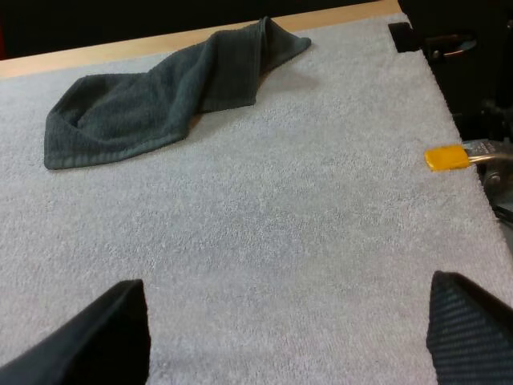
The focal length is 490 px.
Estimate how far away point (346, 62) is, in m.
0.59
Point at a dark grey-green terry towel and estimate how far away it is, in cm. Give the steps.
Position in the image: (115, 116)
Endpoints: (45, 137), (298, 53)
Size in the image = sqrt((298 - 45)^2 + (137 - 53)^2) = 267 px
True size ≈ 32.0 cm
Depth = focal length * true size / size in the image = 490 * 32.0 / 267 = 58.7 cm
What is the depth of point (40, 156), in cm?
58.7
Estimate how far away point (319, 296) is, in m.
0.37
